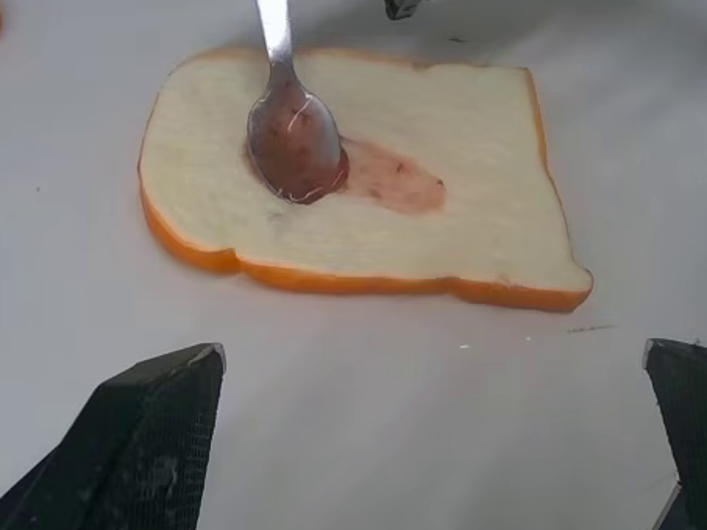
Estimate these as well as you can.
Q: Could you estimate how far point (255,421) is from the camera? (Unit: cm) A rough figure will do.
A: 16 centimeters
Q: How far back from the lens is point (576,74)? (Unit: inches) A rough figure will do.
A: 11 inches
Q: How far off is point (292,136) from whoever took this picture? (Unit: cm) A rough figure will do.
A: 19 centimeters
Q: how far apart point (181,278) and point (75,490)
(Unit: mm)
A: 124 millimeters
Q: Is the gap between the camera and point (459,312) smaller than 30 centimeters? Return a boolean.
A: True
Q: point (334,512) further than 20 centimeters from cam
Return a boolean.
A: False
